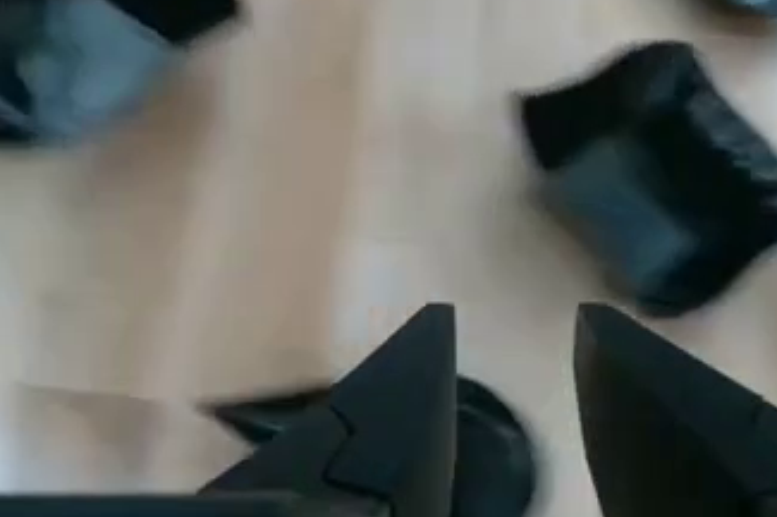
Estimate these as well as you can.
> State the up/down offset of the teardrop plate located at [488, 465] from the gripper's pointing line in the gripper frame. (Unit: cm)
About 9.1 cm down.
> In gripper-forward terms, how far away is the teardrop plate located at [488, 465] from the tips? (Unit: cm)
Roughly 8.9 cm.
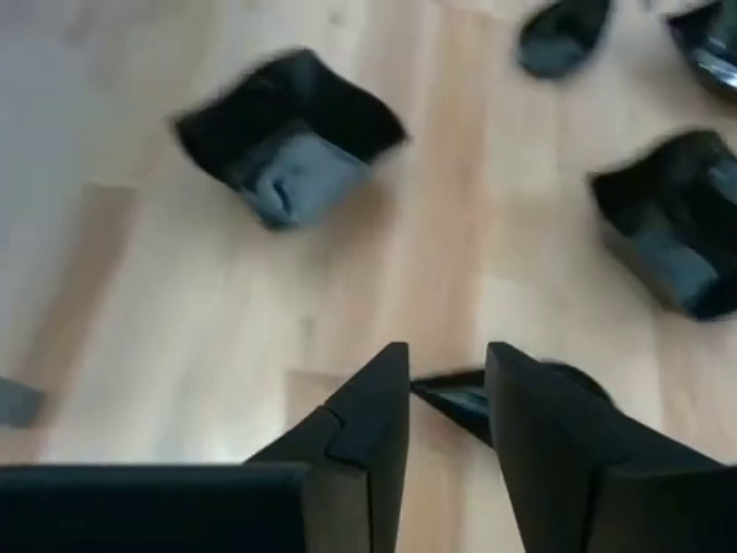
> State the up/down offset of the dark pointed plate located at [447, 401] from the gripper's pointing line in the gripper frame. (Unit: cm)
About 6.0 cm down.
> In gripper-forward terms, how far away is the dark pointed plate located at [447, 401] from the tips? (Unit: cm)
Roughly 7.7 cm.
